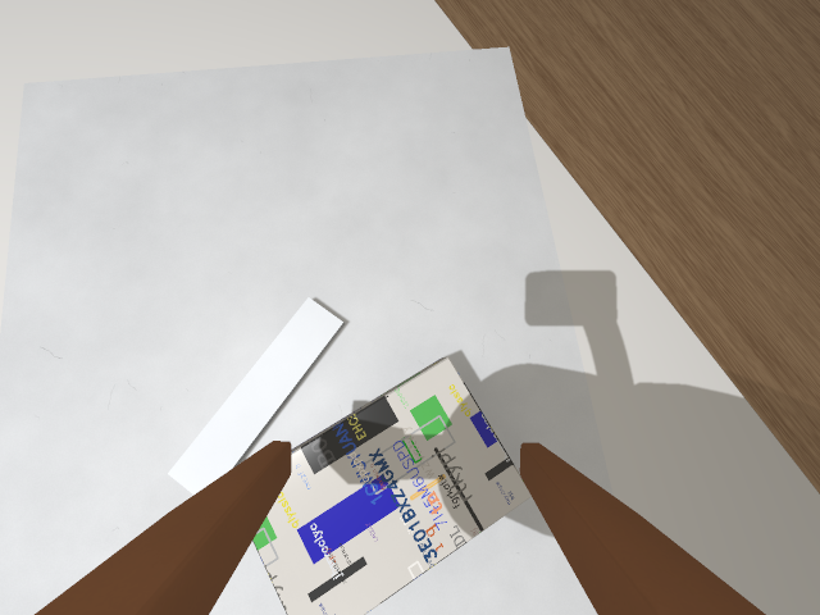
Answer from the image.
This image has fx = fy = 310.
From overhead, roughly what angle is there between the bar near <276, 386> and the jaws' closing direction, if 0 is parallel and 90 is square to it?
About 55 degrees
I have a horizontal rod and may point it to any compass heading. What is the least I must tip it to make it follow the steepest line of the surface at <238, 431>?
About 0 degrees
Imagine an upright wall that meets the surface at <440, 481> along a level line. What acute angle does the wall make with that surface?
About 90 degrees
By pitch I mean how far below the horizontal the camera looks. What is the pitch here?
About 79 degrees
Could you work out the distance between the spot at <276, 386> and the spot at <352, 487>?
About 7.1 cm
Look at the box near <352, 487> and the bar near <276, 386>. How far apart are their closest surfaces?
About 1.0 cm
